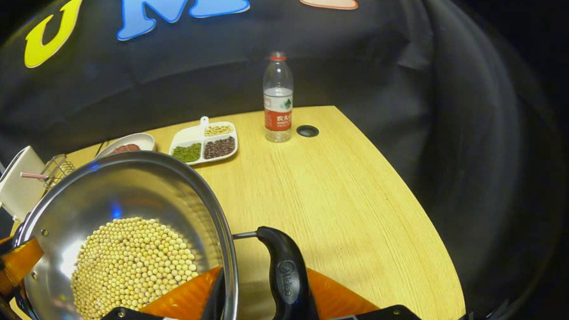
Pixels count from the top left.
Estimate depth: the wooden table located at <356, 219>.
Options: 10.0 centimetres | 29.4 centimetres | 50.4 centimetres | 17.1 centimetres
29.4 centimetres
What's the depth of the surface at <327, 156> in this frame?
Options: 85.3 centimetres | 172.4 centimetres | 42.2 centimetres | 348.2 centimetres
42.2 centimetres
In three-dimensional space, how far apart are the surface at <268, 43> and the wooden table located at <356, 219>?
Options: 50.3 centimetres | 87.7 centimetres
50.3 centimetres
